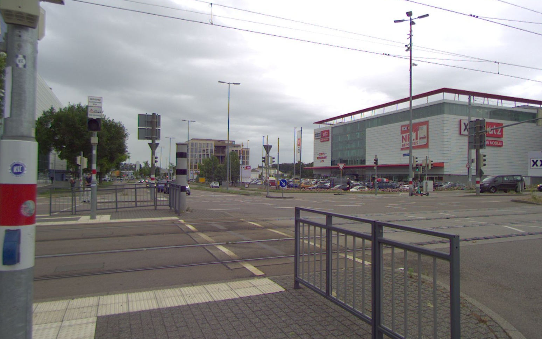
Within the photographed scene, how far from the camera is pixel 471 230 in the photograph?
8.75 m

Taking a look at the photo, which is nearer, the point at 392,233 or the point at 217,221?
the point at 392,233

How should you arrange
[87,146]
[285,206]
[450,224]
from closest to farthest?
1. [450,224]
2. [285,206]
3. [87,146]

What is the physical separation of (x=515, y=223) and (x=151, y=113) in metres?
22.7

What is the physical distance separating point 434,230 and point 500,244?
1.59 m

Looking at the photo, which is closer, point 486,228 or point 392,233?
point 392,233

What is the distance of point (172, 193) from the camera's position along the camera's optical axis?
12.3m

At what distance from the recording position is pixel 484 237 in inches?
306

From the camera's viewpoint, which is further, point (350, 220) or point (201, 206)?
point (201, 206)

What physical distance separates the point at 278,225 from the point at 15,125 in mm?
49077

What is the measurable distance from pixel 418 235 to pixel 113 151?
47.4 metres

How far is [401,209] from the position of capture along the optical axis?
13.3 metres

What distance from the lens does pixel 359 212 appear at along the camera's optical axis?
1243 centimetres

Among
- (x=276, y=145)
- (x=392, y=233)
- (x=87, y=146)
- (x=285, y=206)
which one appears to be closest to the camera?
(x=392, y=233)

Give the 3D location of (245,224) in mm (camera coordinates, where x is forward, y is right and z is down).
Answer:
(9349, -695, 1425)

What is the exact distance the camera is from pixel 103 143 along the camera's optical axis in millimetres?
41454

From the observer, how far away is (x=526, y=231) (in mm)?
8681

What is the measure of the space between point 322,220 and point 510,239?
14.3 feet

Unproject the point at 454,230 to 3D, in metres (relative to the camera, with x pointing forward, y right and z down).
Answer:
(8.66, 4.43, 1.42)

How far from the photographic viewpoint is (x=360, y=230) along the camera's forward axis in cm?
864

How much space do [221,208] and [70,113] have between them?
35.4 m

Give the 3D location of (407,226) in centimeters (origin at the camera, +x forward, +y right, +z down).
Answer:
(920, 353, 141)

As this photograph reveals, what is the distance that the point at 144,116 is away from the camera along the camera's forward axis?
2549 cm
